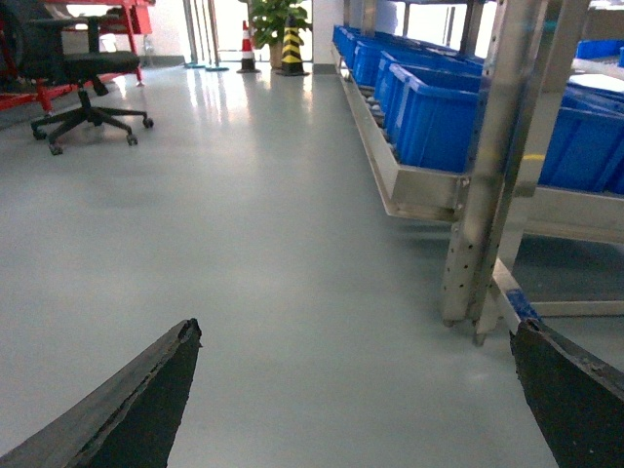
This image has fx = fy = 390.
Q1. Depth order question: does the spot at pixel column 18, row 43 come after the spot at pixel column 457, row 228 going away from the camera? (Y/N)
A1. Y

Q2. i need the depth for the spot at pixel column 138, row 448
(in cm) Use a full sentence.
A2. The spot at pixel column 138, row 448 appears at a camera distance of 7.6cm.

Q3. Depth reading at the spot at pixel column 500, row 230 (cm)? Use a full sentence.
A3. The depth of the spot at pixel column 500, row 230 is 73.5cm.

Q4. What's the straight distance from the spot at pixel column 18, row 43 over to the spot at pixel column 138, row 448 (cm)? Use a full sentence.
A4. A string stretched from the spot at pixel column 18, row 43 to the spot at pixel column 138, row 448 would measure 248.9cm.

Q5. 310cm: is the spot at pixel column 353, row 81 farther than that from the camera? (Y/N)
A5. N

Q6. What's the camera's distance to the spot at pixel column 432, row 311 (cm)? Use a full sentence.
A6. The z-distance from the camera to the spot at pixel column 432, row 311 is 98.5cm.

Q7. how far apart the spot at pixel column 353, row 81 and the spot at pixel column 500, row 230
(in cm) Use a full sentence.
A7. A string stretched from the spot at pixel column 353, row 81 to the spot at pixel column 500, row 230 would measure 121.3cm.

